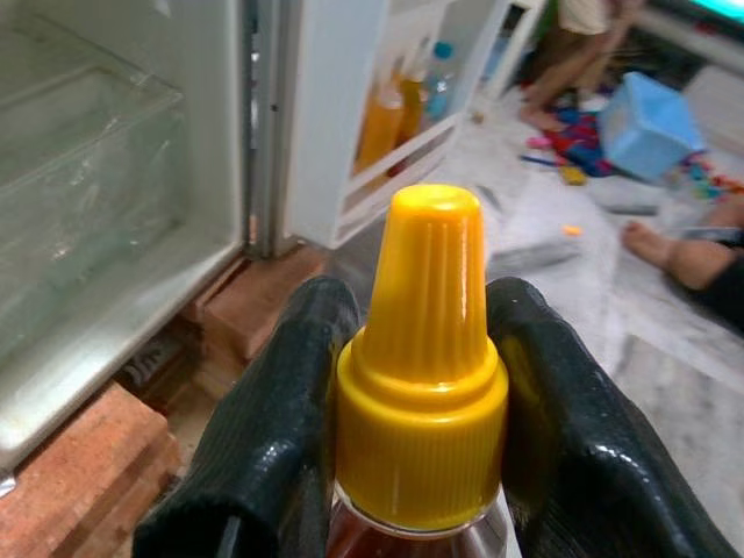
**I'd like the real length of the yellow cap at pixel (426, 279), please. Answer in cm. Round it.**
Approximately 5 centimeters.

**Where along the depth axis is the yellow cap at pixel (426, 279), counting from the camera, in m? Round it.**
Approximately 0.06 meters.

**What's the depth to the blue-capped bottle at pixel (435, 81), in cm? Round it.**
Approximately 72 centimeters.

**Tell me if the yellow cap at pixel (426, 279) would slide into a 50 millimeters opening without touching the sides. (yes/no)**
Yes.

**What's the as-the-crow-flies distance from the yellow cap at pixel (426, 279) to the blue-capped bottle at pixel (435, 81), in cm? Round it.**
Approximately 73 centimeters.

